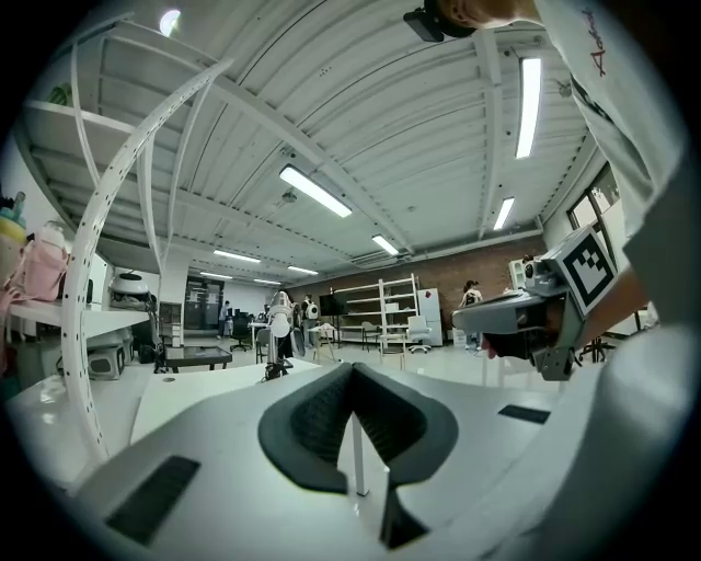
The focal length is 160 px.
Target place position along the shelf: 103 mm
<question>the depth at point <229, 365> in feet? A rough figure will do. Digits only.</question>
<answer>9</answer>
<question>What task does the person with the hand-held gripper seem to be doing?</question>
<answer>Operating a hand-held gripper indoors</answer>
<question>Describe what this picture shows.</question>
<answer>A fisheye view from a gripper with dark fingers shows a large room with white shelving, tables, chairs, a few people in the background and a ceiling with long lights.</answer>
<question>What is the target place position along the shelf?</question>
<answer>The target place position along the shelf is 103 mm.</answer>
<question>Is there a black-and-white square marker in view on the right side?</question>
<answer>Yes, a black-and-white square marker is visible on the right.</answer>
